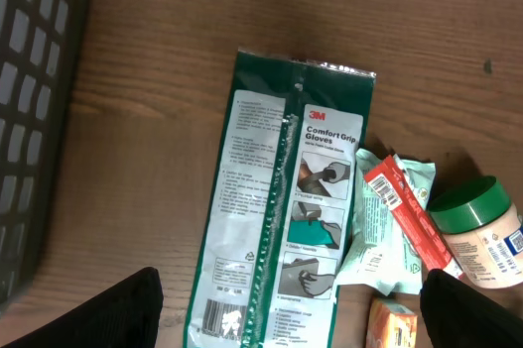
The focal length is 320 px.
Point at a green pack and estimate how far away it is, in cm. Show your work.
Location: (265, 292)
Edge pixels: (212, 199), (351, 222)
Size in pixels = √((351 − 212)² + (222 − 199)²) = 141 px
Actual size ≈ 13.3 cm
Depth = focal length × actual size / size in pixels = 320 × 13.3 / 141 = 30.2 cm
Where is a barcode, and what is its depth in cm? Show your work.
Location: (223, 315)
Edge pixels: (204, 316), (242, 323)
Size in pixels = √((242 − 204)² + (323 − 316)²) = 39 px
Actual size ≈ 3.5 cm
Depth = focal length × actual size / size in pixels = 320 × 3.5 / 39 = 28.7 cm
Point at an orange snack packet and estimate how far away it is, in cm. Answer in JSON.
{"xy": [391, 334], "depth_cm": 26.4}
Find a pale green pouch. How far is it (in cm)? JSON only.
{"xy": [382, 262], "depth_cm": 28.8}
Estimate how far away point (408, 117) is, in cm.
33.5
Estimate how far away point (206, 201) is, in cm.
30.9
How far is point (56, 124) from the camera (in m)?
0.28
